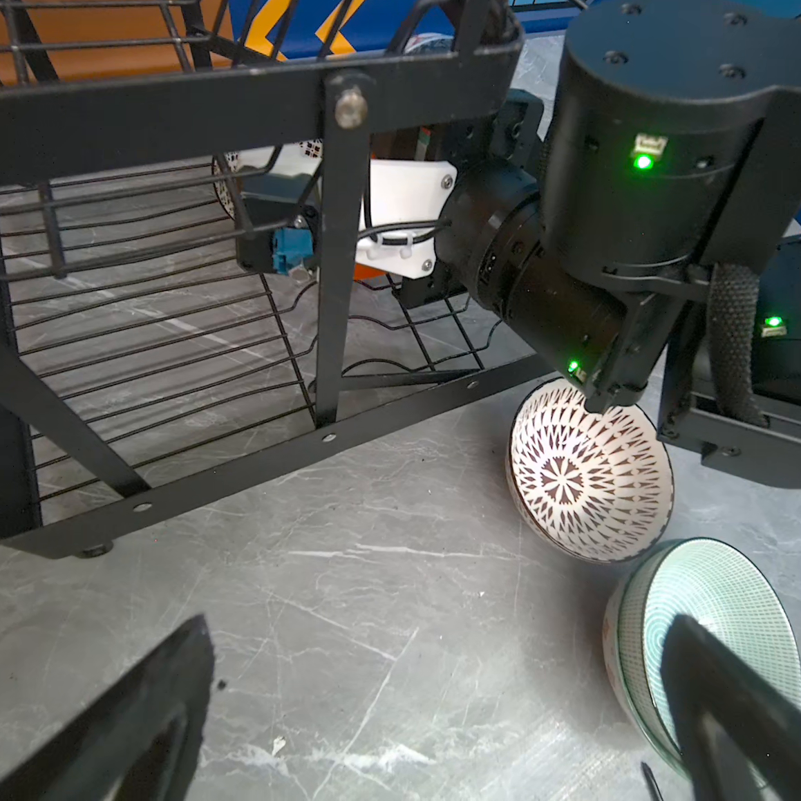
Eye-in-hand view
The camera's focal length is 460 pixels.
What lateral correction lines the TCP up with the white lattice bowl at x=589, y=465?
Best guess: 0.11 m to the right.
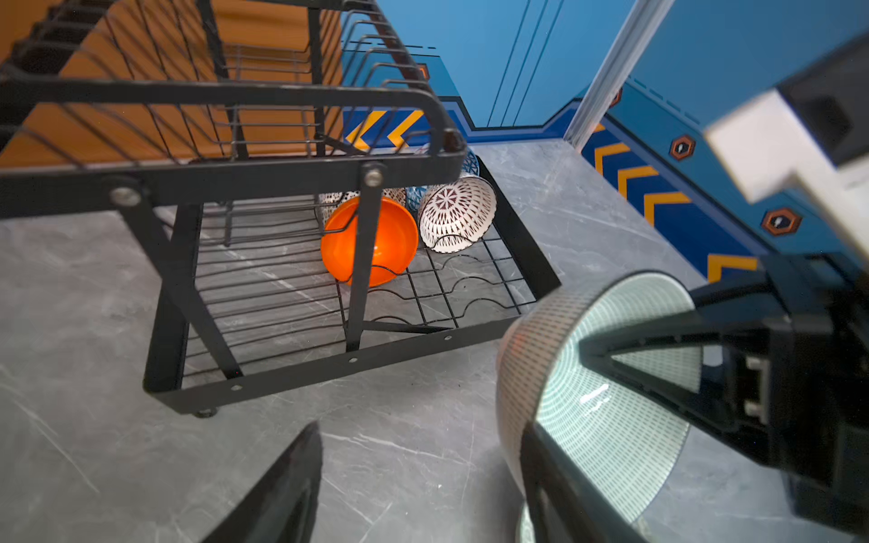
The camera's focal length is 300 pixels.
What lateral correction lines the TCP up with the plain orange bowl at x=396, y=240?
Best guess: 0.03 m to the left.
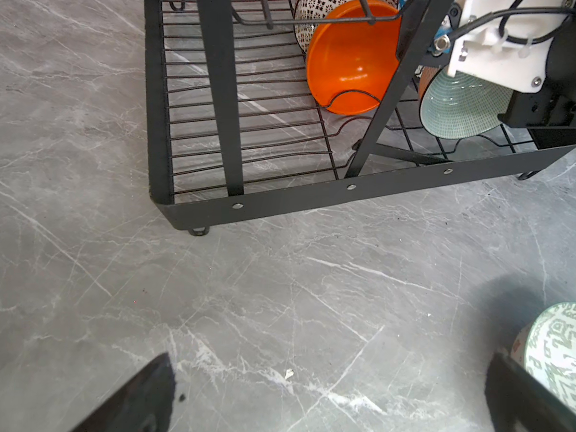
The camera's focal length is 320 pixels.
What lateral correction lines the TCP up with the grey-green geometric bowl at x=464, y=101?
Best guess: 0.12 m to the right.
